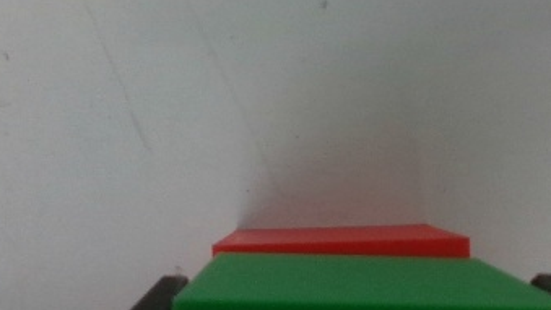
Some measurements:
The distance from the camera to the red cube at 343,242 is 16.6 centimetres.
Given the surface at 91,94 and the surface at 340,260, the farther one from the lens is the surface at 91,94.
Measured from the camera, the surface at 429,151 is 17.7 centimetres away.
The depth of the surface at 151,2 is 17.8 centimetres.
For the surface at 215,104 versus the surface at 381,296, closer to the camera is the surface at 381,296.
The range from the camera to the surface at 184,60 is 17.7 centimetres.
